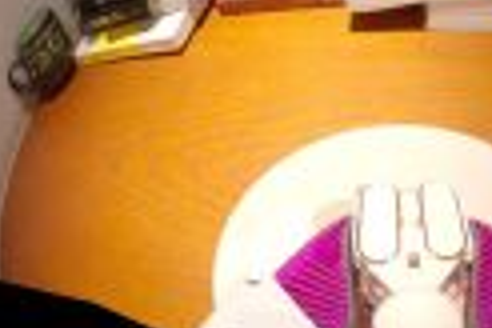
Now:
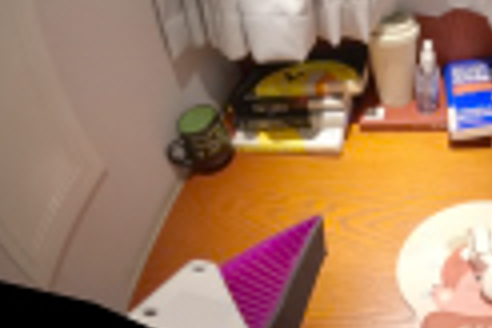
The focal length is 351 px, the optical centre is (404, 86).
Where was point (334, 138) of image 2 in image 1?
[173, 24]
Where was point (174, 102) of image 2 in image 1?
[20, 12]
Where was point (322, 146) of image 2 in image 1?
[157, 38]
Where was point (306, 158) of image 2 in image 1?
[142, 61]
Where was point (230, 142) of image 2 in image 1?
[70, 52]
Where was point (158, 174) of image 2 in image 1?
[1, 106]
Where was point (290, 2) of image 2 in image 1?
out of view
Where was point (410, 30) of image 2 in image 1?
out of view
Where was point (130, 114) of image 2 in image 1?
out of view
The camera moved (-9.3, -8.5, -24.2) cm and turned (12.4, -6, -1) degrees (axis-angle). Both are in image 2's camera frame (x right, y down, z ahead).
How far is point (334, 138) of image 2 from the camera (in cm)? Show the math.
Same point in image 1: (173, 24)
Lens distortion: too large to triangulate
Depth by eye ≈ 58.7 cm
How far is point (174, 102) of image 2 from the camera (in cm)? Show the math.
Same point in image 1: (20, 12)
Lens distortion: too large to triangulate
Depth by eye ≈ 52.6 cm
